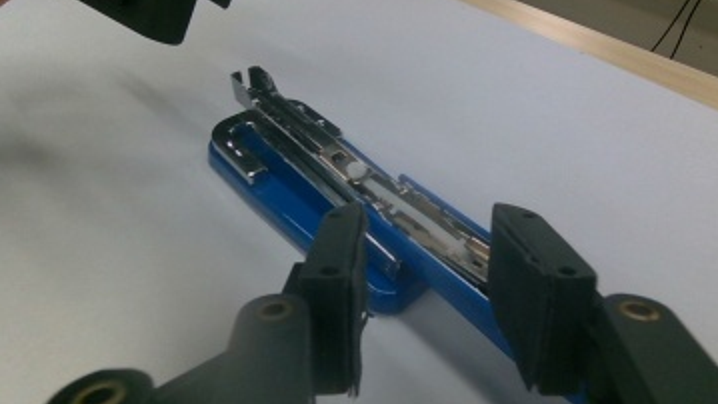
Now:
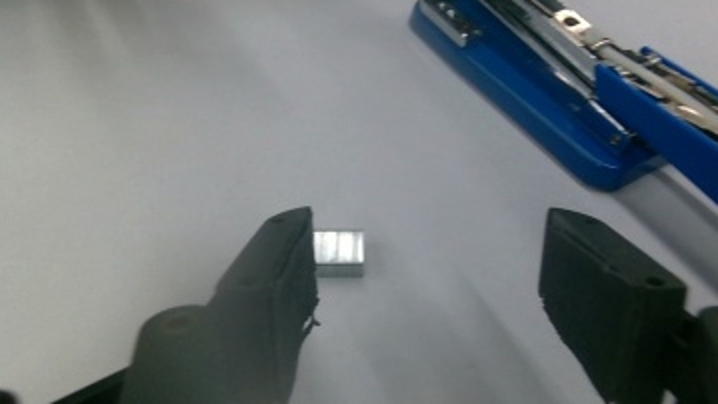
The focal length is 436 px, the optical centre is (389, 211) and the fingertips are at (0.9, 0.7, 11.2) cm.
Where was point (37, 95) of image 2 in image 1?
out of view
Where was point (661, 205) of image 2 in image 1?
[436, 324]
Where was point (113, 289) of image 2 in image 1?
out of view
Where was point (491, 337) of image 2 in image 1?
out of view
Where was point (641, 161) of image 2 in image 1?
[410, 284]
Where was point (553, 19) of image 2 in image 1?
[321, 155]
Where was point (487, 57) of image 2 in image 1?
[274, 190]
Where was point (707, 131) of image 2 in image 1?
[446, 259]
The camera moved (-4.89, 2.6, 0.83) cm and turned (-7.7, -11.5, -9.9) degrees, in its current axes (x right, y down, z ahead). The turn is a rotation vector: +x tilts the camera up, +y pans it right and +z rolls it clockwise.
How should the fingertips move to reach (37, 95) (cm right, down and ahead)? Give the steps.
Same point in image 1: out of view, so can't triangulate
Depth by eye ≈ 18.7 cm
Right of the camera ≈ -15.3 cm
Down from the camera ≈ -5.0 cm
From the fingertips = (right, down, depth) - fingertips = (-15.3, -5.0, 18.7) - (0.9, 0.7, 11.2) = (-16.2, -5.7, 7.5) cm
Between the fingers? no
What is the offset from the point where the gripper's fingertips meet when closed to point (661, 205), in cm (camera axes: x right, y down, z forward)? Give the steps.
Same point in image 1: (436, 324)
Lens distortion: small
Without the rotation = (436, 324) rotated by (7.7, 11.5, 9.9) degrees = (509, 280)
Disparity in x = 509 - 661 = -152 px
Pixels from centre = 509 - 389 = 120 px
Depth = (focal length · move right - pixels from centre · move ahead) / disparity = (436 · (-4.89) - 120 · 0.83) / (-152) = (-2132.04 - 99.6) / (-152) = -2231.64 / (-152) = 14.7 cm
Right of the camera = (x - centre x) · depth / focal length = (661 - 389) · 14.7 / 436 = 9.2 cm
Down from the camera = (y - centre y) · depth / focal length = (205 - 211) · 14.7 / 436 = -0.2 cm
From the fingertips = (right, down, depth) - fingertips = (9.2, -0.2, 14.7) - (0.9, 0.7, 11.2) = (8.3, -0.9, 3.5) cm
Between the fingers? no
